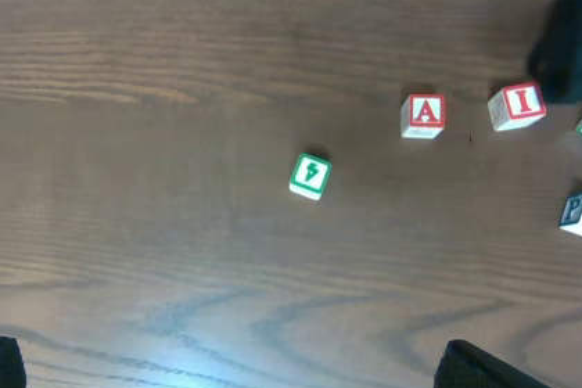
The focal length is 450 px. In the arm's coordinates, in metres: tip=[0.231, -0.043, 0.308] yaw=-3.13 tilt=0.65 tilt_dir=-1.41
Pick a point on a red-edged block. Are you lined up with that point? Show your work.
Red-edged block: pixel (518, 110)
Going straight down, the gripper lands at: (261, 303)
Offset right in the image ≈ 0.218 m
Offset up in the image ≈ 0.163 m
Image right, in the arm's axes = (cos(yaw), sin(yaw)) = (cos(-3.13), sin(-3.13)) = (-1.000, -0.012)
Image up, in the arm's axes = (-sin(yaw), cos(yaw)) = (0.012, -1.000)
Move = offset right · image right + offset up · image up = 0.218 · (-1.000, -0.012) + 0.163 · (0.012, -1.000) = (-0.216, -0.166) m
Target = tip + move = (0.231, -0.043) + (-0.216, -0.166) = (0.015, -0.209) m
Length of the move = √((-0.216)² + (-0.166)²) = 0.272 m
Lined up (within 0.02 m)? 0.272 ≥ 0.02, so no
